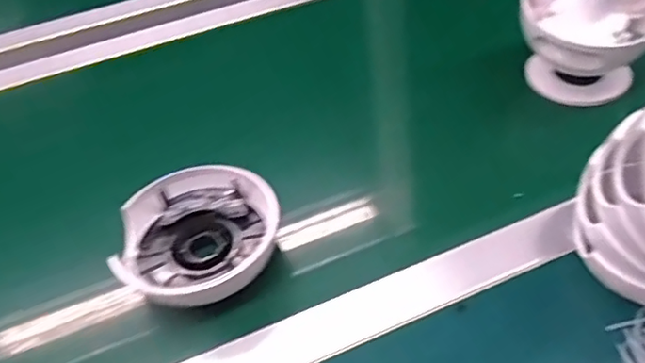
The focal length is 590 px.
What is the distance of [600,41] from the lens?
488mm

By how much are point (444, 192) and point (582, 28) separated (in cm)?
53.4

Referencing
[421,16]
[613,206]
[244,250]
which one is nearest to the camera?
[613,206]

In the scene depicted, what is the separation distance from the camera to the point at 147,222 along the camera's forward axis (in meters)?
0.458

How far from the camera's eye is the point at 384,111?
0.958 m

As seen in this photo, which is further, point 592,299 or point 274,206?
point 274,206

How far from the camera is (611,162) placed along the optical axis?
1.197ft

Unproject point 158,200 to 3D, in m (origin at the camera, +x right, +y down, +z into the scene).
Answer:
(-0.124, 0.015, 0.464)

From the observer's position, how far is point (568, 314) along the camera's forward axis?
14.84 inches

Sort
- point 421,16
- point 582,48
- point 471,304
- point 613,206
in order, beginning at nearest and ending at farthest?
point 613,206 < point 471,304 < point 582,48 < point 421,16

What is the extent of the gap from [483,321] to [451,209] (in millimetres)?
637

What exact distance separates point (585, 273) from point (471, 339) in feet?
0.304

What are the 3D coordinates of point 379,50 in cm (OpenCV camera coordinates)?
(8.8, -19.7, 89.4)

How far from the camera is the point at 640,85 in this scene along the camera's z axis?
0.970m

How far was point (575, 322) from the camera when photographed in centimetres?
37.4

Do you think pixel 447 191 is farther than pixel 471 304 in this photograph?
Yes

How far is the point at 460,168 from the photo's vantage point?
3.231 ft

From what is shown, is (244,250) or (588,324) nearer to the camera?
(588,324)

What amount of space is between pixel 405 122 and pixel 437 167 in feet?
0.333

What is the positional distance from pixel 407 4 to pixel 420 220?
0.381 metres

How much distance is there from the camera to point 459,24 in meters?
0.836

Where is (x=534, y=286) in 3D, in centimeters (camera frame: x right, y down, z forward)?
(14.5, 7.2, 39.3)

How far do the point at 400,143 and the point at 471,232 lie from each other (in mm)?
205
